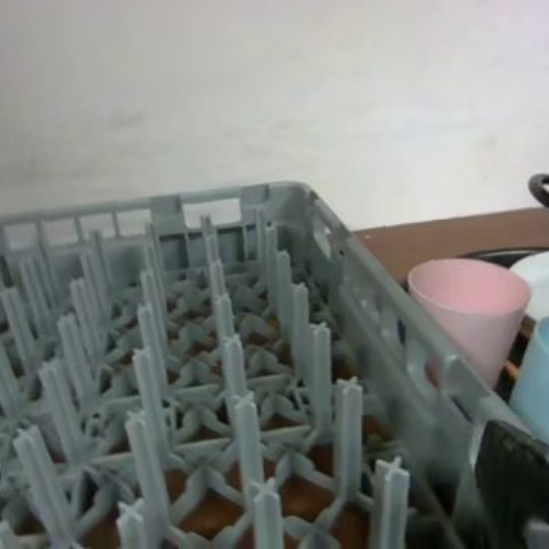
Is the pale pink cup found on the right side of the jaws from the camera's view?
yes
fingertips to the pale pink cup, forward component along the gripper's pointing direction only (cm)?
Something like 24.8 cm.
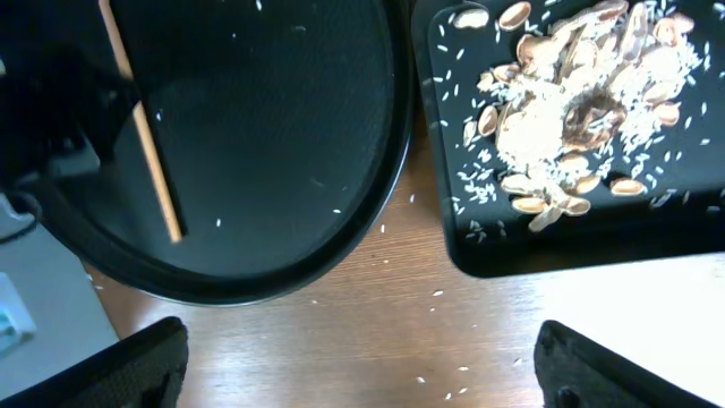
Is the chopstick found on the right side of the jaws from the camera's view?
no
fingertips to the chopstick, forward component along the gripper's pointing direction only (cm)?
Something like 21.7 cm.
